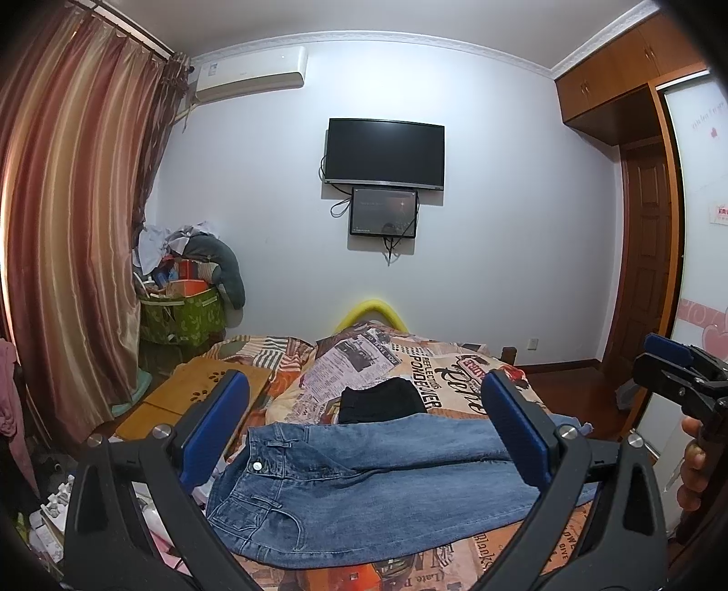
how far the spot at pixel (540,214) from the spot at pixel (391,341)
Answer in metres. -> My estimate is 1.534 m.
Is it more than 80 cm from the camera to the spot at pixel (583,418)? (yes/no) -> yes
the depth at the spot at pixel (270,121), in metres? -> 1.561 m, roughly.
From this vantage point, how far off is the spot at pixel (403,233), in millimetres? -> Looks like 1641 mm.
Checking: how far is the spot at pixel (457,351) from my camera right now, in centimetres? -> The depth is 98.1 cm.
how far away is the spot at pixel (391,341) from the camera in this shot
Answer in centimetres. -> I'd say 99.4 cm.
